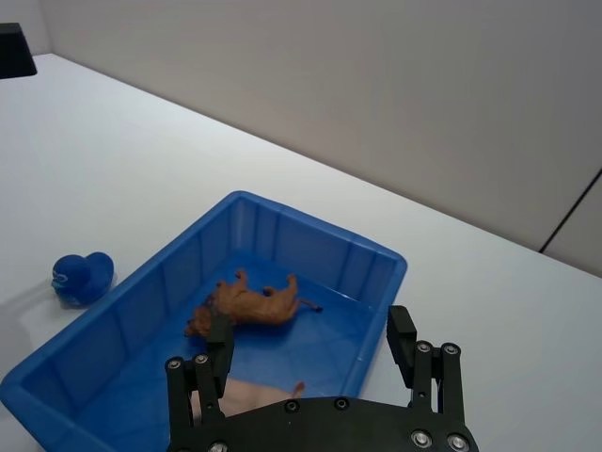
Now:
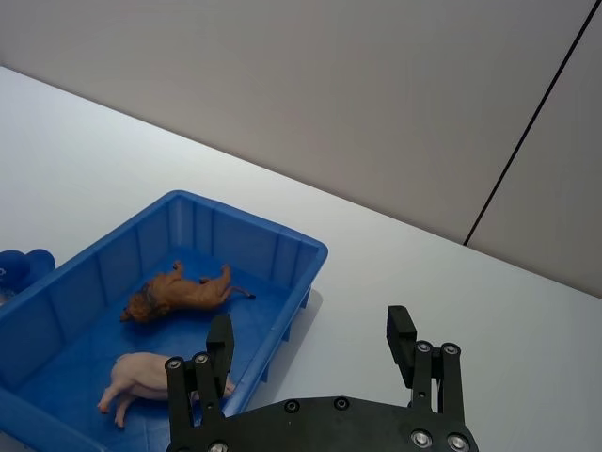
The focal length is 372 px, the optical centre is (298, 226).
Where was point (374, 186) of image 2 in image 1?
[442, 185]
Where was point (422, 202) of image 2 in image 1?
[497, 204]
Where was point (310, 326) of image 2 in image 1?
[383, 344]
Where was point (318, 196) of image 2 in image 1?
[379, 194]
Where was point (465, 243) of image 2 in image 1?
[541, 250]
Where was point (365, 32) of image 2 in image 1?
[445, 13]
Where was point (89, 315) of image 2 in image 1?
[152, 327]
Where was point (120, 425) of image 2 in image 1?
out of view
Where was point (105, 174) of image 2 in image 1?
[158, 169]
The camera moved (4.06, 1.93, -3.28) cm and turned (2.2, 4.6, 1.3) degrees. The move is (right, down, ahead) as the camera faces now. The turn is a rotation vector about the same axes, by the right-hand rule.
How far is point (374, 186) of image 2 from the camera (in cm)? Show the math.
Match in image 1: (442, 185)
Lens distortion: small
With the camera's turn undone = (442, 185) rotated by (-2.2, -4.6, -1.3) degrees = (407, 197)
Disparity in x = 407 − 374 = 33 px
Pixels from centre = 407 − 298 = 109 px
Depth = (focal length × move right − pixels from centre × move ahead) ÷ disparity = (372 × 4.06 − 109 × (-3.28)) ÷ 33 = (1510.32 − (-357.52)) ÷ 33 = 1867.84 ÷ 33 = 56.6 cm
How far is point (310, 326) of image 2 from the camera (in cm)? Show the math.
Match in image 1: (383, 344)
Lens distortion: small
With the camera's turn undone = (383, 344) rotated by (-2.2, -4.6, -1.3) degrees = (356, 356)
Disparity in x = 356 − 310 = 46 px
Pixels from centre = 356 − 298 = 58 px
Depth = (focal length × move right − pixels from centre × move ahead) ÷ disparity = (372 × 4.06 − 58 × (-3.28)) ÷ 46 = (1510.32 − (-190.24)) ÷ 46 = 1700.56 ÷ 46 = 37.0 cm
